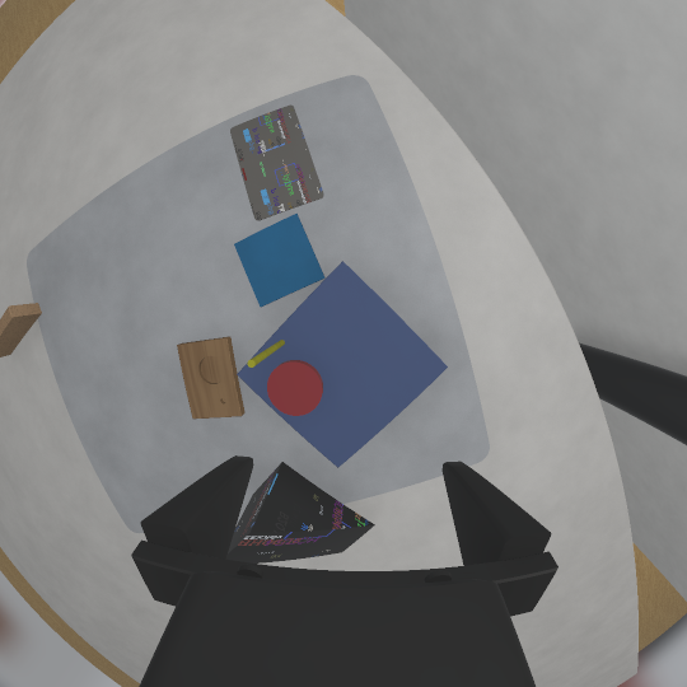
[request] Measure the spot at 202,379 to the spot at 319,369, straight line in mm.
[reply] 95 mm.
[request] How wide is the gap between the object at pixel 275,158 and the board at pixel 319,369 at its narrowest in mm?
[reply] 51 mm.
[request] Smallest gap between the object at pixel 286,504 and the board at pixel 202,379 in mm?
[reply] 50 mm.
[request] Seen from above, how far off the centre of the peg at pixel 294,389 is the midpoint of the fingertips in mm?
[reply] 42 mm.
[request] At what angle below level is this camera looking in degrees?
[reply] 81°.
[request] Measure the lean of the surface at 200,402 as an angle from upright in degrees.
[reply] 90°.
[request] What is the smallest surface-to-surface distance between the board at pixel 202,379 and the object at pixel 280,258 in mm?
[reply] 33 mm.
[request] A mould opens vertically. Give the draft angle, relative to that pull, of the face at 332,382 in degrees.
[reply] 90°.
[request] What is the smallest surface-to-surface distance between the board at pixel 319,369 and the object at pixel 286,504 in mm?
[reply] 35 mm.
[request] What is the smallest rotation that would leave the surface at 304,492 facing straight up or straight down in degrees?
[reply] 90°.
